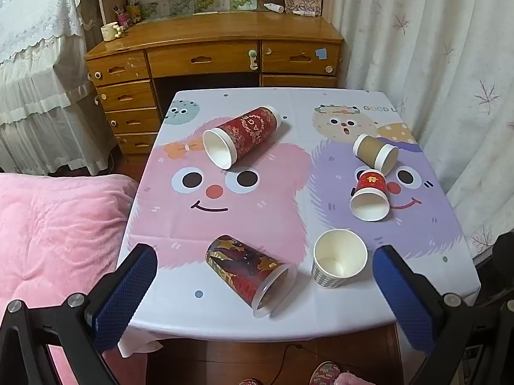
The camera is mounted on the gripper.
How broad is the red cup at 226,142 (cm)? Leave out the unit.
7.5
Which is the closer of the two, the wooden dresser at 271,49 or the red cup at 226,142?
red cup
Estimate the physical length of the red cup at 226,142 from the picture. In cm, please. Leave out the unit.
18.5
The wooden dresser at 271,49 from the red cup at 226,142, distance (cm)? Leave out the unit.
70.5
